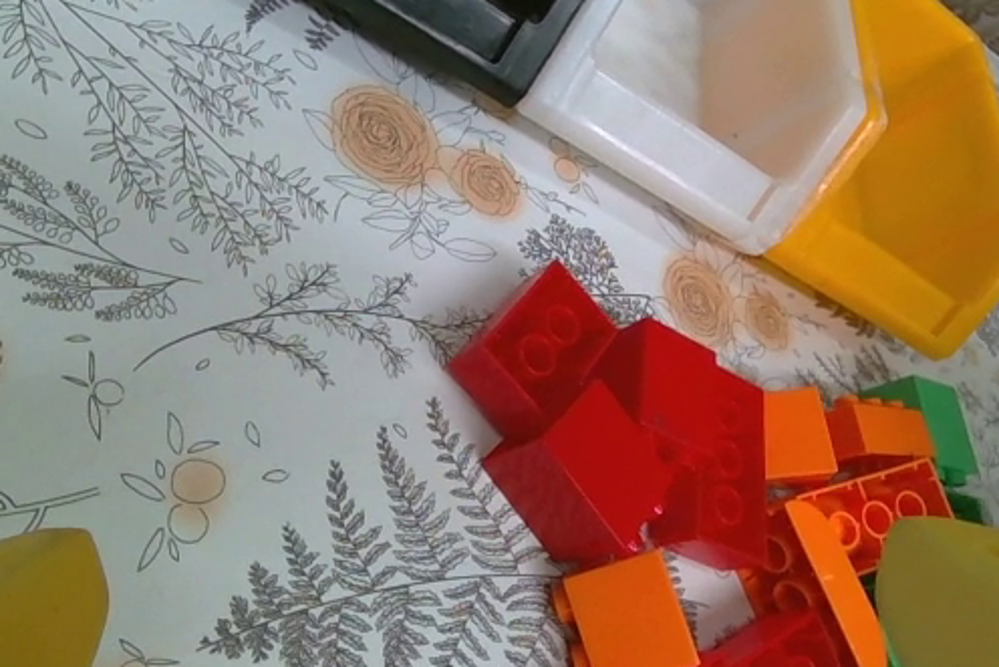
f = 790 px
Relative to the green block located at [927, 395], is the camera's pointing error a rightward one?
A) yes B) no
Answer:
B
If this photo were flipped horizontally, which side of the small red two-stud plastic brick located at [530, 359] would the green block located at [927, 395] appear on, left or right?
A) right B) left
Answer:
B
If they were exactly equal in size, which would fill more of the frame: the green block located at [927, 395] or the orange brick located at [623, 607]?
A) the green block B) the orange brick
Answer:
B
